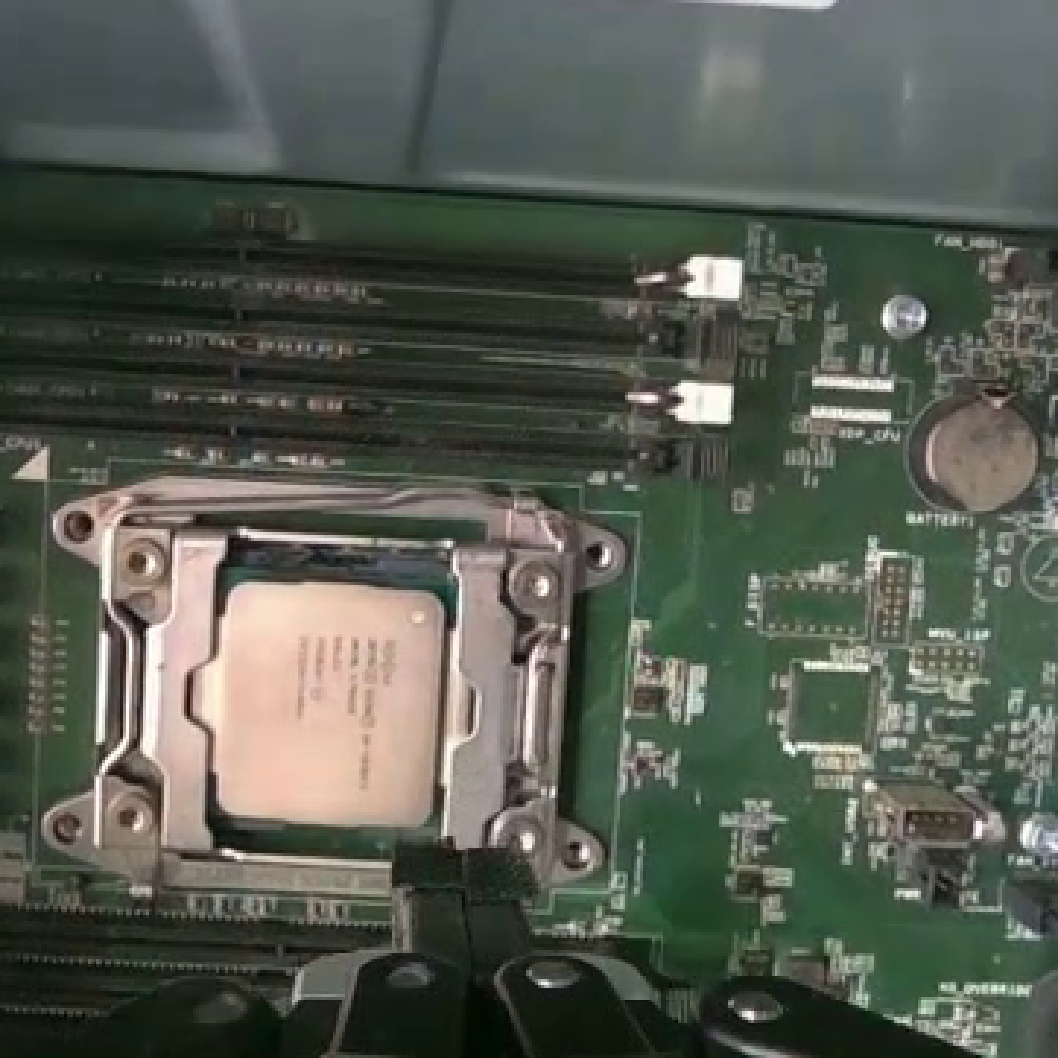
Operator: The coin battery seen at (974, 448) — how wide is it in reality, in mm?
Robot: roughly 24 mm
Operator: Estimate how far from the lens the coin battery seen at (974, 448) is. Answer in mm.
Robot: roughly 208 mm
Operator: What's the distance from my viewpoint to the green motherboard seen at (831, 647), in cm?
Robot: roughly 21.7 cm
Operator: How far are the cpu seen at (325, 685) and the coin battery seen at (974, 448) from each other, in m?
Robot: roughly 0.125 m
